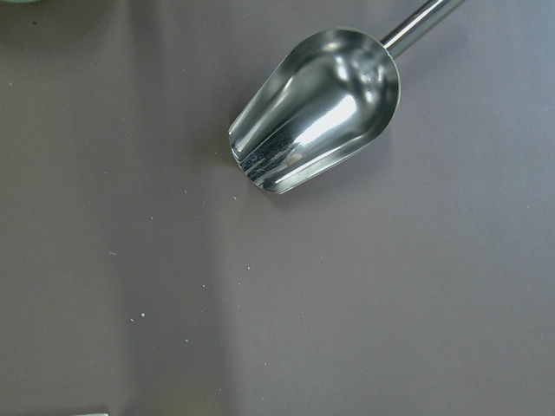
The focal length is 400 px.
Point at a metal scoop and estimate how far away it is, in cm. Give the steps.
Pixel: (317, 109)
Edge pixels: (305, 39), (389, 122)
Span in the image = √((389 - 305)² + (122 - 39)²) = 118 px
Actual span ≈ 9.2 cm
Depth = focal length · actual span / span in the image = 400 · 9.2 / 118 = 31.2 cm
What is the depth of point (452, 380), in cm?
35.6
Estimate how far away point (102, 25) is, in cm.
35.2
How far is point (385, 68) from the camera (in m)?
0.31
